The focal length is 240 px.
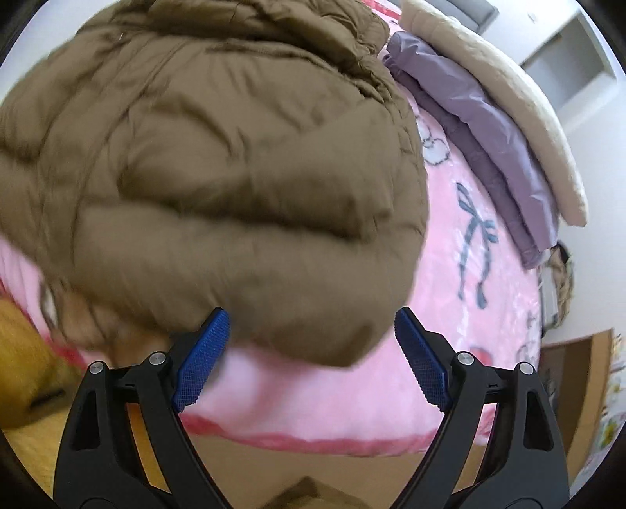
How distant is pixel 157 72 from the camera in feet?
0.442

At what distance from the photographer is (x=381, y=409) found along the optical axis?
175 millimetres

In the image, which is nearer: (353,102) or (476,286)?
(353,102)

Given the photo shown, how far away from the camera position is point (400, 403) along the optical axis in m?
0.183

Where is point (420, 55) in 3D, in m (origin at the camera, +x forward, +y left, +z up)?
(0.291, -0.196, 0.345)

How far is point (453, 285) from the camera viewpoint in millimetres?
246

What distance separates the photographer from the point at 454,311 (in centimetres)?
23.6

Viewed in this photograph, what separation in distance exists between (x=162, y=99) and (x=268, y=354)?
20.4 cm

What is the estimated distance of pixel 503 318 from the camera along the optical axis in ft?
0.902

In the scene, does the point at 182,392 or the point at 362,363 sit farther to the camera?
the point at 362,363

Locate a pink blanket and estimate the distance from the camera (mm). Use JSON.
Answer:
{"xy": [462, 282], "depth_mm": 254}

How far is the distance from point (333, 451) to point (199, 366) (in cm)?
15.8

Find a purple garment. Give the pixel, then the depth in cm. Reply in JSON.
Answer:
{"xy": [481, 129], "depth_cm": 29.4}

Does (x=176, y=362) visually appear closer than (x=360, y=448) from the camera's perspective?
Yes

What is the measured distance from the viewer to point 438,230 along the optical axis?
0.863ft

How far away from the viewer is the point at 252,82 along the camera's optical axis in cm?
14.8

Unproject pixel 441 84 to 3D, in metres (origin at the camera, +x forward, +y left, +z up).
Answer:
(0.300, -0.230, 0.286)

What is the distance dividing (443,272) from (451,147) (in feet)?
0.826
